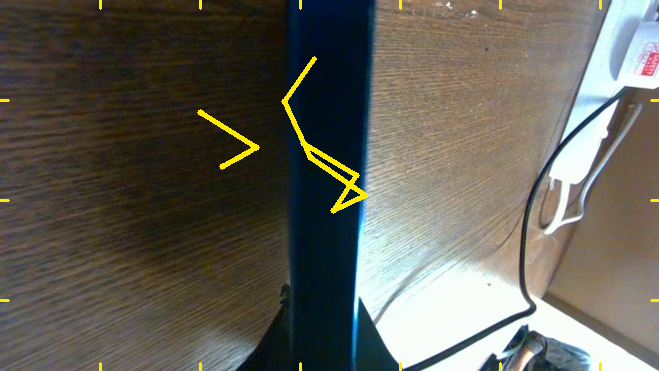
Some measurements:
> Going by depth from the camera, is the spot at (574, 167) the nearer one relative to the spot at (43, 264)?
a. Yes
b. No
b
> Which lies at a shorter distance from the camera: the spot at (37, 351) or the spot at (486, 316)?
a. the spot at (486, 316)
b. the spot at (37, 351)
b
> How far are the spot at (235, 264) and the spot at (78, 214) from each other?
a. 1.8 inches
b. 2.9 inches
a
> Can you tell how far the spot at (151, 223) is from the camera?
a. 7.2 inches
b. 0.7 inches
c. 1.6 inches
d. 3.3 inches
d
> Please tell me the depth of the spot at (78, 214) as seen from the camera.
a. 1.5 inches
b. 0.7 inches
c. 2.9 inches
c
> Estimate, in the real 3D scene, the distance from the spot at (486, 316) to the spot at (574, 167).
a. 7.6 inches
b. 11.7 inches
a
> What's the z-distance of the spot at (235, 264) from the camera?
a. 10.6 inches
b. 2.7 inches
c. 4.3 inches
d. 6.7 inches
c
